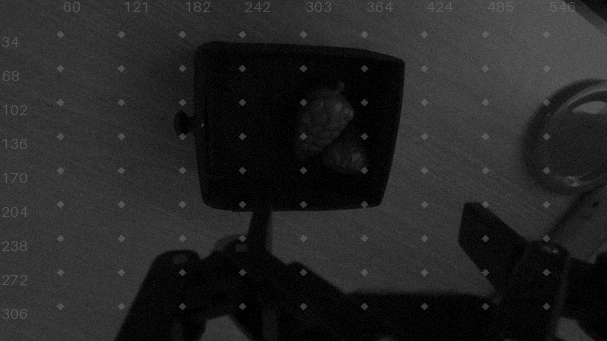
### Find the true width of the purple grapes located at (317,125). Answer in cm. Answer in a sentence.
To fit around the purple grapes located at (317,125), the fingers should spread 5.7 cm.

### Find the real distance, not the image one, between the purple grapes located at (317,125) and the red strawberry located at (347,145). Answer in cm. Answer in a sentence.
The distance separating the purple grapes located at (317,125) and the red strawberry located at (347,145) is roughly 3.6 cm.

